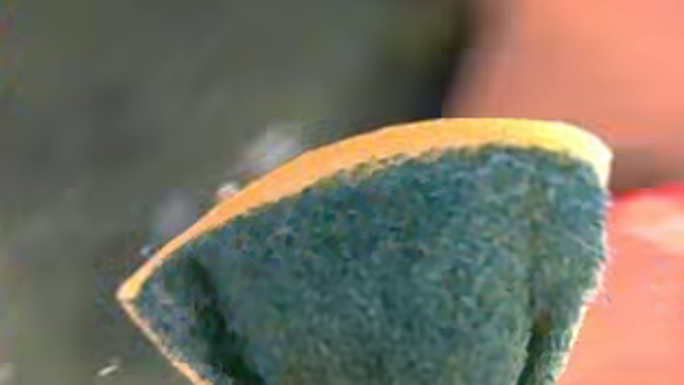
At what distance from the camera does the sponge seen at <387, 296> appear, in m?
0.071 meters

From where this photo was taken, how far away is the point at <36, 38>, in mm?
251 millimeters

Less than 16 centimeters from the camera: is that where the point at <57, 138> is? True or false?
false

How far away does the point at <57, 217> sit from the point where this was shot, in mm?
250 millimeters

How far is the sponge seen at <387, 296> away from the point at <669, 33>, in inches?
10.1 inches

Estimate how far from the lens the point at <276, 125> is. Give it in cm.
25.9 centimeters

